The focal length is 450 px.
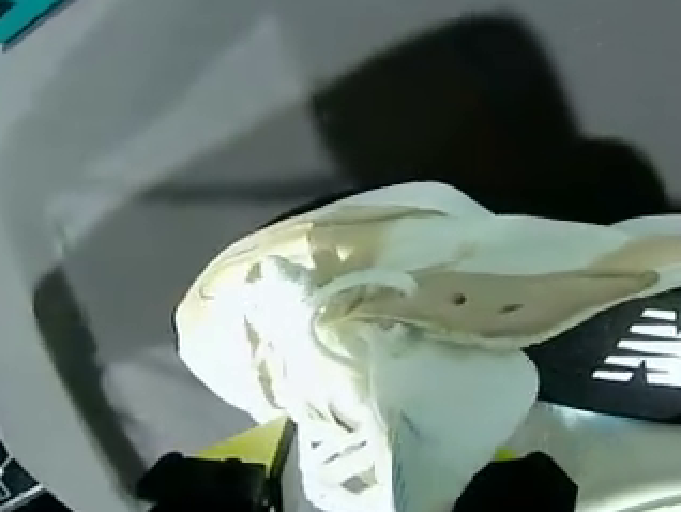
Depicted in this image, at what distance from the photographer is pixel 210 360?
0.197m

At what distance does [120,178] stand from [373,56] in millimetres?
201

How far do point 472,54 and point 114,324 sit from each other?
1.036 ft

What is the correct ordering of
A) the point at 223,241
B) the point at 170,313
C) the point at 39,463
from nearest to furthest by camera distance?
the point at 223,241
the point at 170,313
the point at 39,463

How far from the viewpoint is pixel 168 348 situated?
30.1 cm

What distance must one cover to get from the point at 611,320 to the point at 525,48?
0.389 ft

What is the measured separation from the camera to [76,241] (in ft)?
1.107

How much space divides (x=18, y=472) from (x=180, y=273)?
1863 mm

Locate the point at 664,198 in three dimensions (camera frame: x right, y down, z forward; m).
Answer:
(0.135, -0.025, 0.154)

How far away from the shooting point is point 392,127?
0.203 metres

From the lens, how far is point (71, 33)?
1.006 feet

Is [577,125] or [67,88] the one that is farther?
[67,88]

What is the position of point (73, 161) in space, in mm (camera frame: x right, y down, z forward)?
(-222, -77, 324)

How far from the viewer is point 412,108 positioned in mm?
197

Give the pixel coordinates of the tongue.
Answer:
(425, 438)

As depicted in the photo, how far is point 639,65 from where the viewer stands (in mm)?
148

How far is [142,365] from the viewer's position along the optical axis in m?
0.322

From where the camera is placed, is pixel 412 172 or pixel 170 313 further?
pixel 170 313
